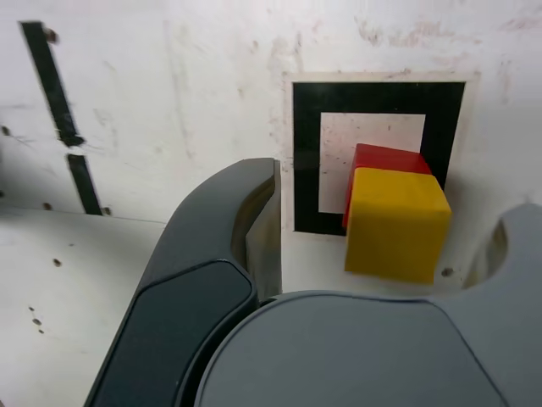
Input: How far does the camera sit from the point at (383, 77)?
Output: about 7.4 in
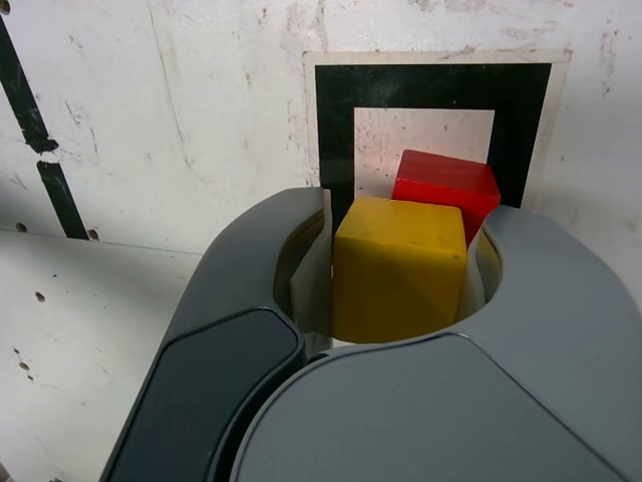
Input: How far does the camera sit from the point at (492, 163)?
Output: about 6.9 in
